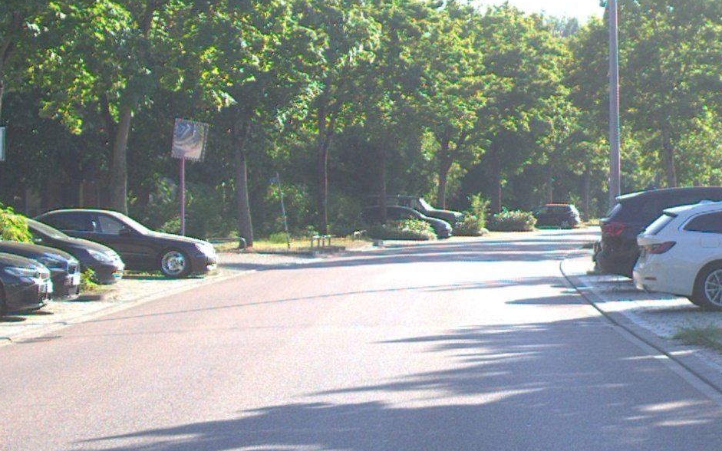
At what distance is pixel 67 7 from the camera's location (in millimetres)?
42914

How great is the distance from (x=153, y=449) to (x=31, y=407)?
4.56 metres

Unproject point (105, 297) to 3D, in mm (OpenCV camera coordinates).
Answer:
(-4307, 1199, 44609)

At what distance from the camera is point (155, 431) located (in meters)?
17.7

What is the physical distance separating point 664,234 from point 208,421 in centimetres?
1751

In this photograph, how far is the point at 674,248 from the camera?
113 ft

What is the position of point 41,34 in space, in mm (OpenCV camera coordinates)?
(-5482, -3260, 45378)

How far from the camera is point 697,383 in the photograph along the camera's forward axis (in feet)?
70.8

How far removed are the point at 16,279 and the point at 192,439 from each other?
21.1 m

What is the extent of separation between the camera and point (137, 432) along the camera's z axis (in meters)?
17.7

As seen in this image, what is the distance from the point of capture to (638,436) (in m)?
17.0

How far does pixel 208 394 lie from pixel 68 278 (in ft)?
57.2

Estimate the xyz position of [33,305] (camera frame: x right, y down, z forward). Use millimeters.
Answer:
(-4641, 1132, 37554)

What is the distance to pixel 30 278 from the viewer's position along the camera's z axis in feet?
123

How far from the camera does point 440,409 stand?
19.0 m

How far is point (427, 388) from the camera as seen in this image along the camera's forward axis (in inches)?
839
